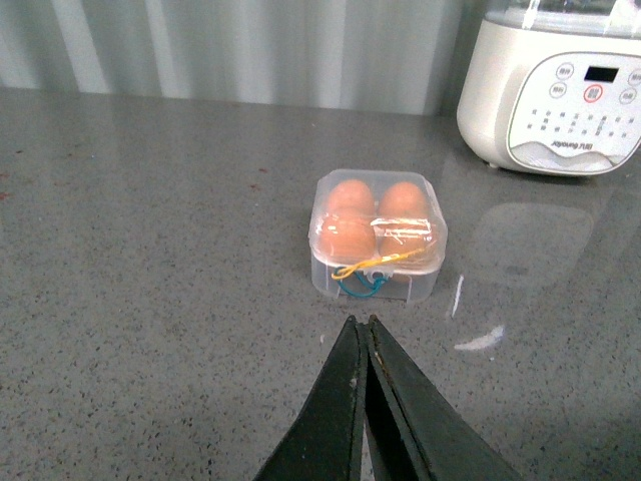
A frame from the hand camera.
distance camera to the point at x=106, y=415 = 217 millimeters
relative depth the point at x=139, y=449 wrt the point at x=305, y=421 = 138 millimeters
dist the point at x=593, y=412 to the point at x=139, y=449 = 257 millimeters
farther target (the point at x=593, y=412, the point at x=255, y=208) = The point at x=255, y=208
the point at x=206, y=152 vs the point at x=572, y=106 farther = The point at x=206, y=152
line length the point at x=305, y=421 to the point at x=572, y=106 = 508 millimeters
